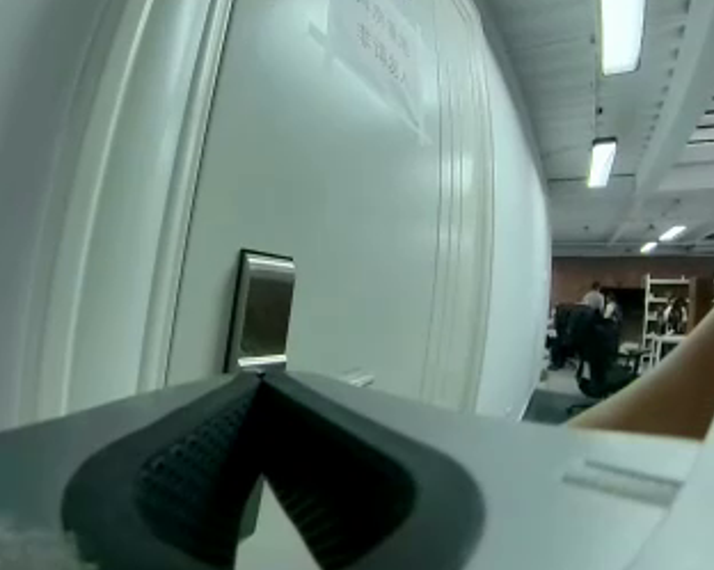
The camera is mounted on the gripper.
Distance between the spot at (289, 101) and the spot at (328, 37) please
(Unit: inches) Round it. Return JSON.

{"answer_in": 5}

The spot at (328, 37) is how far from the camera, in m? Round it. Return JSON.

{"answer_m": 0.37}

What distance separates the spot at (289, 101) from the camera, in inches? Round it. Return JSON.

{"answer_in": 13}

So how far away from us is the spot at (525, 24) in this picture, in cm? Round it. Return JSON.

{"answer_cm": 145}

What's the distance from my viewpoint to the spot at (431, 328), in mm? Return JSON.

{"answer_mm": 737}

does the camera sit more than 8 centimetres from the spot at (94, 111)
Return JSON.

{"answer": true}

